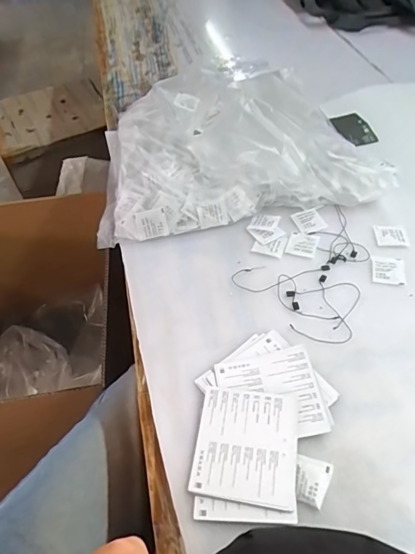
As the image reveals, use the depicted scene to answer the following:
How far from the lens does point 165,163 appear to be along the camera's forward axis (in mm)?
647

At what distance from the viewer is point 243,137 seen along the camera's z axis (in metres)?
0.624

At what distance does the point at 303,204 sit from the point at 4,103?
174.0cm

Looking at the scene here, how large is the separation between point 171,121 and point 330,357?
1.539 ft

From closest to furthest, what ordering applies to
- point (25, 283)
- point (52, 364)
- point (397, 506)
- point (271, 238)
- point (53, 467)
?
point (397, 506), point (53, 467), point (271, 238), point (52, 364), point (25, 283)

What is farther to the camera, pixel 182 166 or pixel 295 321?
pixel 182 166

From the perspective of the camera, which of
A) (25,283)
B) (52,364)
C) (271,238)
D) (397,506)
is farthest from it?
(25,283)

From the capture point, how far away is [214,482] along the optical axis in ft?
1.235

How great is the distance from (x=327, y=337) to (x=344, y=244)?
15.9cm

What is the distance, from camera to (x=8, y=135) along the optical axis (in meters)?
1.564

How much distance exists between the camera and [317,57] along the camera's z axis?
93.3cm

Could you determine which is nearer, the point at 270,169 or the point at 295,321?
the point at 295,321

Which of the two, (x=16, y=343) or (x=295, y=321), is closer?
(x=295, y=321)

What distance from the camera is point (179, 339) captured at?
0.492 metres

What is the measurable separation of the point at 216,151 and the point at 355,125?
311 millimetres

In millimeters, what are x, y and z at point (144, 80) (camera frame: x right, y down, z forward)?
(-163, -509, 1060)

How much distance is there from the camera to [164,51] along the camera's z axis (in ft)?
3.868

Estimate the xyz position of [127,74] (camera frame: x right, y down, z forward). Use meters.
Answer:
(-0.212, -0.538, 1.083)

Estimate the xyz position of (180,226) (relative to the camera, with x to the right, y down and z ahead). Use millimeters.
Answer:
(-39, -75, 604)

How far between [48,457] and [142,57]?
3.605 ft

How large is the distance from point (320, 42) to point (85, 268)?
0.858 metres

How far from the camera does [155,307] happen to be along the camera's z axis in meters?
0.528

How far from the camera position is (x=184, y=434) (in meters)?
0.411
